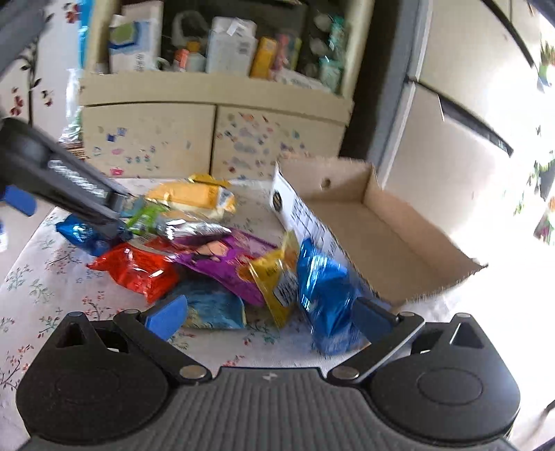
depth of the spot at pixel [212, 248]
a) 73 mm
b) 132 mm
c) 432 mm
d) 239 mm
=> d
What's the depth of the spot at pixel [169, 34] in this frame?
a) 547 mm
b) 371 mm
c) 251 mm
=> b
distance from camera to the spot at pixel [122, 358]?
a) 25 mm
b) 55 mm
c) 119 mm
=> b
